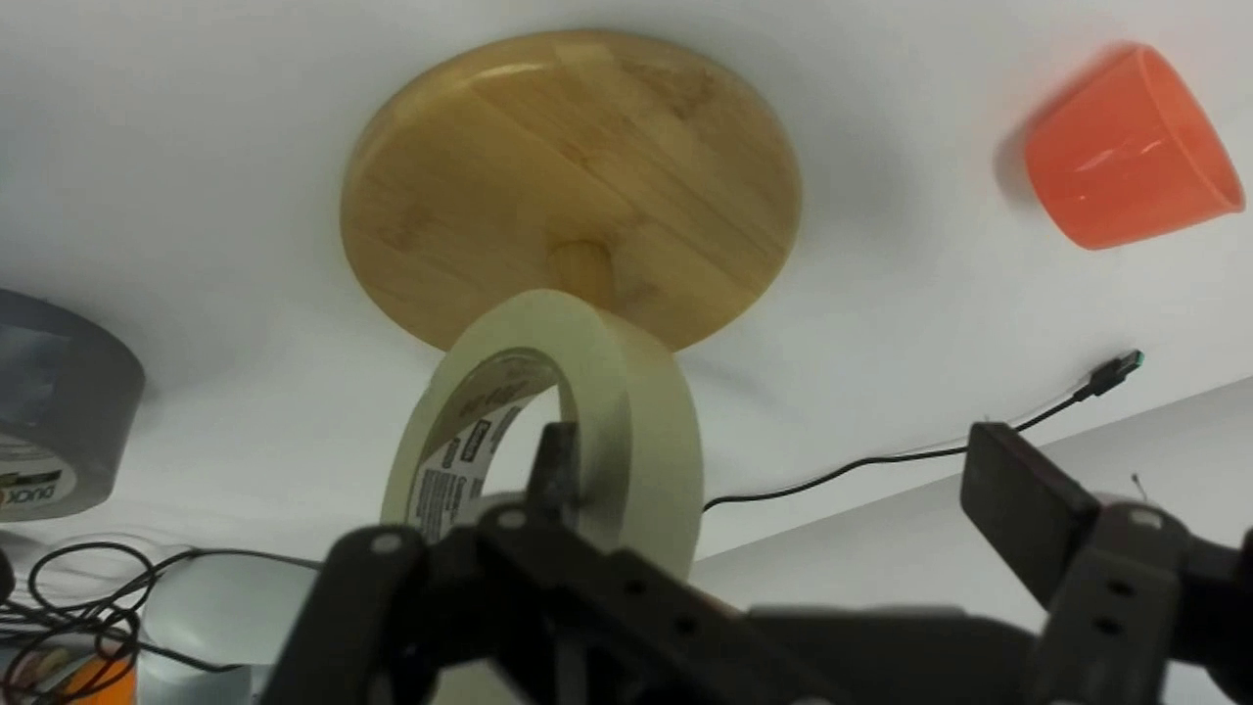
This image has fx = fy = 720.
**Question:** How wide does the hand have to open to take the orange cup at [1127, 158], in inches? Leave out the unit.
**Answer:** 2.4

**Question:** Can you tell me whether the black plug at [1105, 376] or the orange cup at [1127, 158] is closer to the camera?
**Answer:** orange cup

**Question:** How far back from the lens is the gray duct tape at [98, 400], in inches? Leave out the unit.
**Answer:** 10.7

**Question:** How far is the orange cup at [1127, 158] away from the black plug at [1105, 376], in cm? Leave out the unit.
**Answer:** 25.7

